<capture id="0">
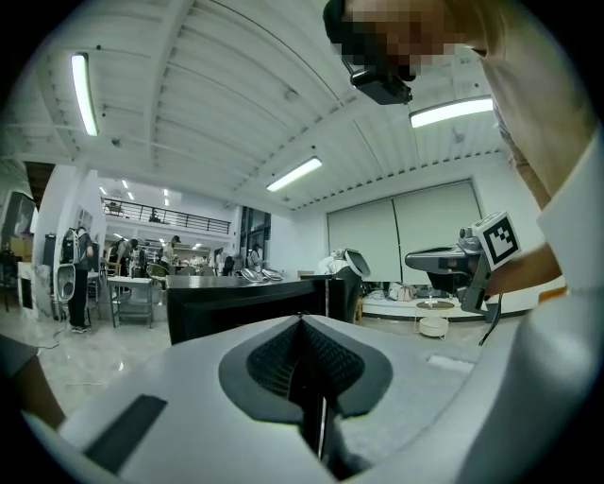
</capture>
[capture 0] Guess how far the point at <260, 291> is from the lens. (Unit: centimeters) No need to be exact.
26 centimetres

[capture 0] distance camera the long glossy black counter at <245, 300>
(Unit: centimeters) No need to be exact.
23 centimetres

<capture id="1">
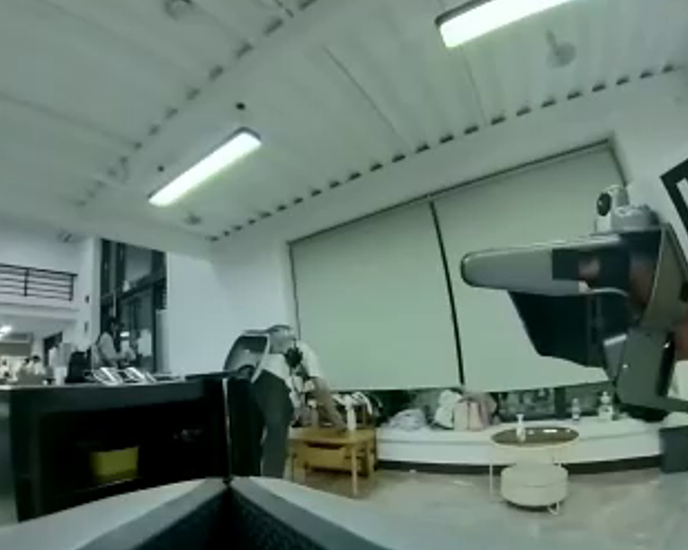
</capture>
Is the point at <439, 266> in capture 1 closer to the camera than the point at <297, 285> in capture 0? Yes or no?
no

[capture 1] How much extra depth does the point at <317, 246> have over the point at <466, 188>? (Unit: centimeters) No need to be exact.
58 centimetres

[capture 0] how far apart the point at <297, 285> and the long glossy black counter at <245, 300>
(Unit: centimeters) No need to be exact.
14 centimetres

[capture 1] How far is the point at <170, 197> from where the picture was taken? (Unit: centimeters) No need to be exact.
252 centimetres

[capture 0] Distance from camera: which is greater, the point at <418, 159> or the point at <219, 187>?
the point at <219, 187>

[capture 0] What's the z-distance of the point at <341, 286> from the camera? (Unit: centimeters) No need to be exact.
39 centimetres

